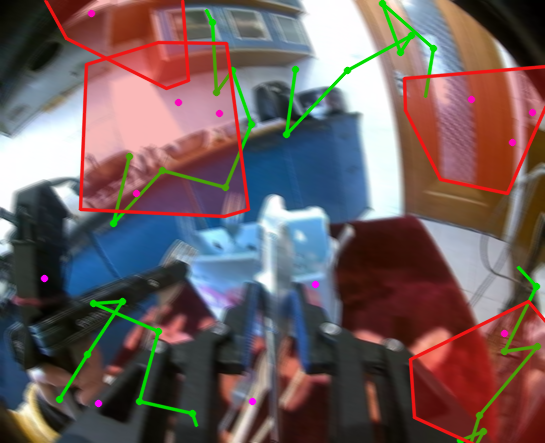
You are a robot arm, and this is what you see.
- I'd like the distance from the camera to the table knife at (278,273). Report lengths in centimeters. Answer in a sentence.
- The camera is separated from the table knife at (278,273) by 12.0 centimetres.
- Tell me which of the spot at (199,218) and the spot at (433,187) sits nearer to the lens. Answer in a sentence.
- The spot at (199,218) and the spot at (433,187) differ in depth, and the closer of them is the spot at (199,218).
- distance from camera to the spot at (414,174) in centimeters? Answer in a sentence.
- The depth of the spot at (414,174) is 116.0 centimetres.
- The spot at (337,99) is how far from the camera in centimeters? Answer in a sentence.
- The distance between the lens and the spot at (337,99) is 113.6 centimetres.
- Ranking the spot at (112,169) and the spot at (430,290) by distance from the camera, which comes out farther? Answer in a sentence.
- Between the spot at (112,169) and the spot at (430,290), the object deeper in the scene is the spot at (112,169).
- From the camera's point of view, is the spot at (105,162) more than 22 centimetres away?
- yes
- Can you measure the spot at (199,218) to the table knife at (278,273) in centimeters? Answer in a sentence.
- A string stretched from the spot at (199,218) to the table knife at (278,273) would measure 67.2 centimetres.
